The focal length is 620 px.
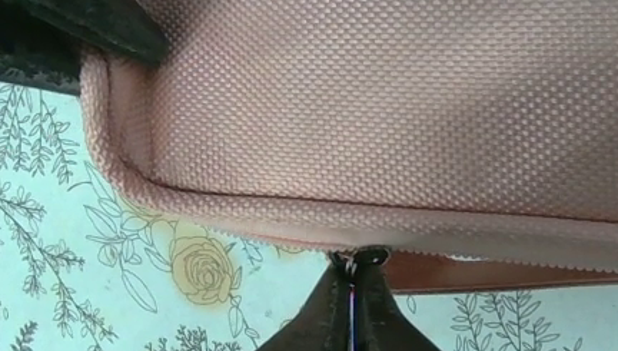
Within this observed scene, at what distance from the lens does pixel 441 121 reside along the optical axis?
11.2cm

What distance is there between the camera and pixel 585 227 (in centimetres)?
10.7

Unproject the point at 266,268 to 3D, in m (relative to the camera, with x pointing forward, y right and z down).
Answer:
(0.224, -0.015, 0.034)

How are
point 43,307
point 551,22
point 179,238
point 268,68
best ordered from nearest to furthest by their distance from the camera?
1. point 551,22
2. point 268,68
3. point 179,238
4. point 43,307

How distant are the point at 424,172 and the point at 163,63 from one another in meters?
0.06

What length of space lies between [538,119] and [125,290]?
18.9 cm

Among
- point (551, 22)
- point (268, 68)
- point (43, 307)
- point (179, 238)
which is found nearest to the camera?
point (551, 22)

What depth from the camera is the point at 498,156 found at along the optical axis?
11.0cm

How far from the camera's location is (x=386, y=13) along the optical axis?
0.370 ft

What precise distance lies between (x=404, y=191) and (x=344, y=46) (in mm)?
29

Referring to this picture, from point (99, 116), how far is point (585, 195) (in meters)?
0.09

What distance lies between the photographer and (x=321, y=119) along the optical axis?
0.395 ft

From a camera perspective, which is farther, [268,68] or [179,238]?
[179,238]

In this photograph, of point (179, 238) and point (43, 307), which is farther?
point (43, 307)

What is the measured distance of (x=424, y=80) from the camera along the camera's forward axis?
0.11 m

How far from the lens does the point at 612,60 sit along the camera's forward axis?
0.331 ft

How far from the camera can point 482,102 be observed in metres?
0.11

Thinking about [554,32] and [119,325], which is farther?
[119,325]

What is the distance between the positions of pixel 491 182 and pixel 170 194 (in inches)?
2.57

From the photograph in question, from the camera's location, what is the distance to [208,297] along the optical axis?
0.770 feet

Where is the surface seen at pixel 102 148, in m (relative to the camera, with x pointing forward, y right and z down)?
(0.128, -0.041, -0.005)

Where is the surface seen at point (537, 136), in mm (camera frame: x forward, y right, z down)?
(107, 41, -7)
